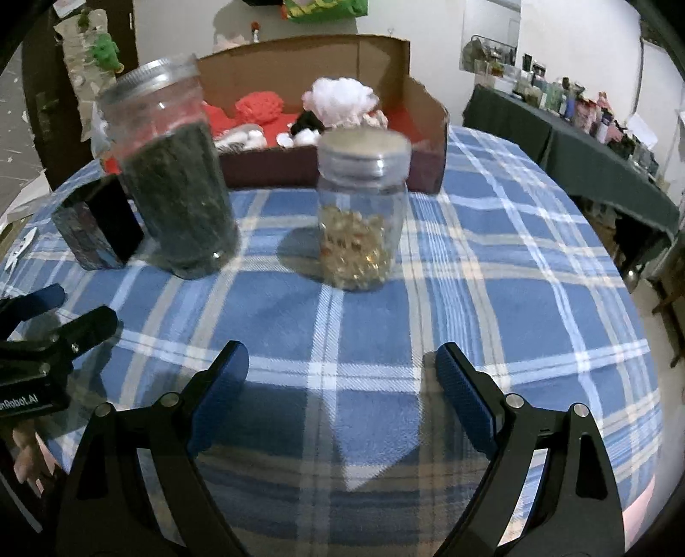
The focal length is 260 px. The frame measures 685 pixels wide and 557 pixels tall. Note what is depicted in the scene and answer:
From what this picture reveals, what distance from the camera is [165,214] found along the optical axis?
11.5cm

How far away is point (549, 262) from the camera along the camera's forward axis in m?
0.154

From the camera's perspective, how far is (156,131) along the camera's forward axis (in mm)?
85

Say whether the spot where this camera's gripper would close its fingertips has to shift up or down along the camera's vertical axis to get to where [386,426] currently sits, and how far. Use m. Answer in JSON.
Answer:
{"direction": "down", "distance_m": 0.027}

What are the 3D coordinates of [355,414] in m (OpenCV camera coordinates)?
(0.006, 0.059, 0.099)

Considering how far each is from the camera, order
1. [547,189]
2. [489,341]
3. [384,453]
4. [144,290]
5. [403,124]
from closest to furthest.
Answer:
[384,453], [489,341], [144,290], [547,189], [403,124]

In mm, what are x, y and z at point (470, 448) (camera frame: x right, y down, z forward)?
(56, 75, 85)

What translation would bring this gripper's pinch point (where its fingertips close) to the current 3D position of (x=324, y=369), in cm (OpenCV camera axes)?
(-0.8, 0.7, -1.5)

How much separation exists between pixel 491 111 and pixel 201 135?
1.134 m

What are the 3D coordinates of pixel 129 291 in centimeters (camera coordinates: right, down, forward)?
(-14.9, 1.3, 14.2)

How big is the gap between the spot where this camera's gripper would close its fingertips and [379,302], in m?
0.031

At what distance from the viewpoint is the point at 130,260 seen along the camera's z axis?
0.163 metres

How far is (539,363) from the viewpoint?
0.105m

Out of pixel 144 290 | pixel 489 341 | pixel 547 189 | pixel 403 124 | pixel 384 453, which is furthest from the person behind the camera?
pixel 403 124

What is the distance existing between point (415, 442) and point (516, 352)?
7.1cm

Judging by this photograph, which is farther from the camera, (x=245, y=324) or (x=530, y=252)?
(x=530, y=252)

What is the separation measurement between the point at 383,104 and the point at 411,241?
318 mm

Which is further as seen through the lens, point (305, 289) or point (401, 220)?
point (305, 289)

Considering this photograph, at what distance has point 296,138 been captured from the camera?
249 mm

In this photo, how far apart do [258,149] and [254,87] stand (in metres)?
0.288

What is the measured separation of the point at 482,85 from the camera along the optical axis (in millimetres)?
861

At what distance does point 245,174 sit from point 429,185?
6.09 inches

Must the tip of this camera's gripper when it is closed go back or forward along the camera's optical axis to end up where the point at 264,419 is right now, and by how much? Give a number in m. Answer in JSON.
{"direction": "back", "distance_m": 0.032}

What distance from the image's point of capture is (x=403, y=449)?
8.8cm

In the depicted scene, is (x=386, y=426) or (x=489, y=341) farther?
(x=489, y=341)

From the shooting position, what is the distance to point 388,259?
137mm

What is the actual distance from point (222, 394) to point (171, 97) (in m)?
0.127
